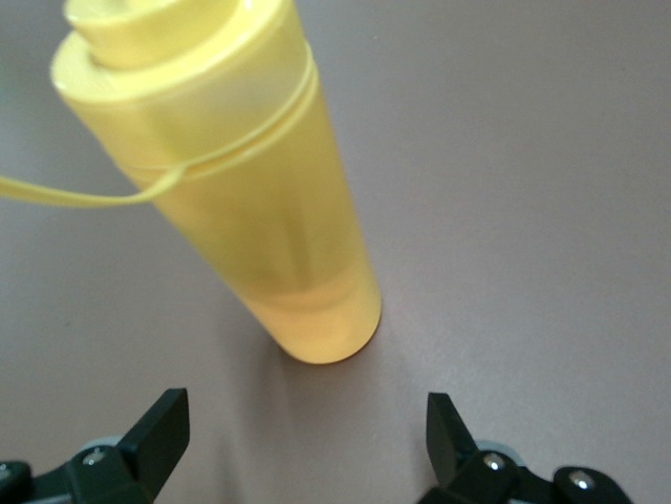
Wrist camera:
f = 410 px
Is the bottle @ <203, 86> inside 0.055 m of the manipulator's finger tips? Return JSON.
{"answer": false}

